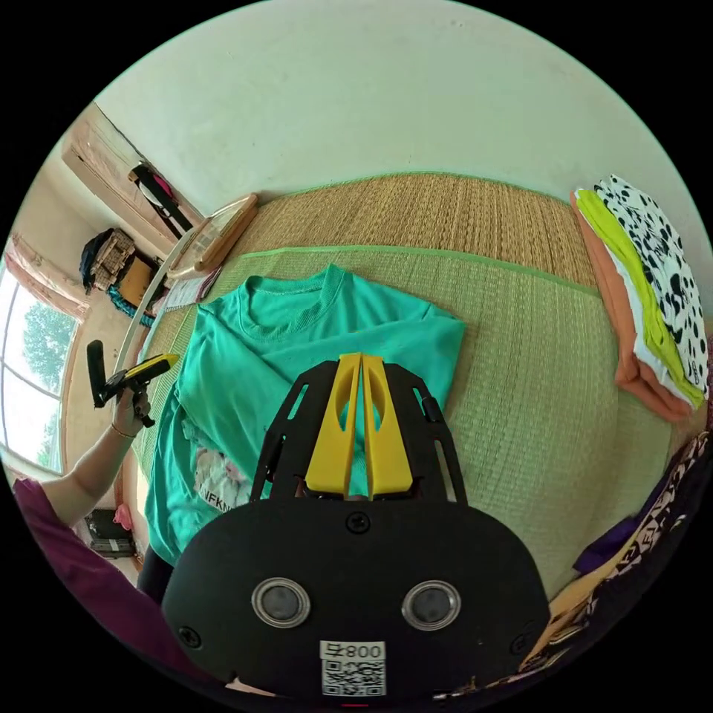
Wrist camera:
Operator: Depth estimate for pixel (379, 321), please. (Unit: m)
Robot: 0.268
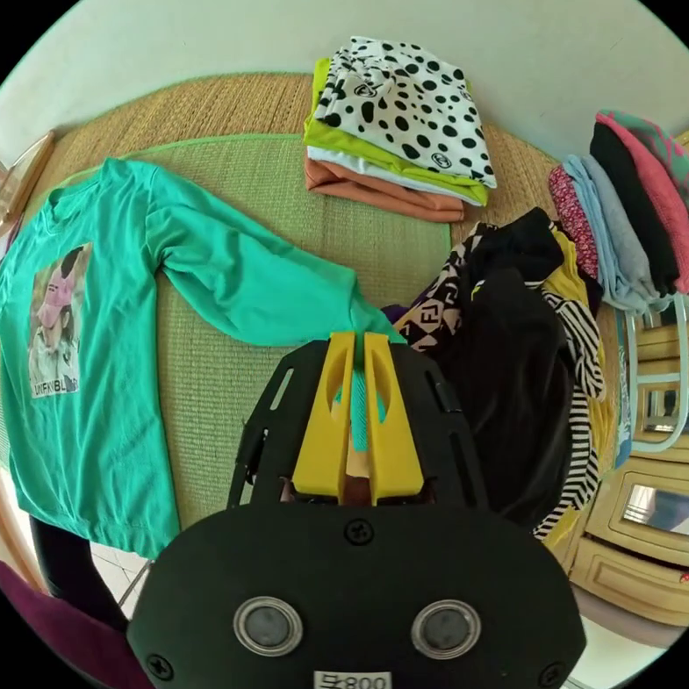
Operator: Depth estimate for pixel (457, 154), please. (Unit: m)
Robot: 0.289
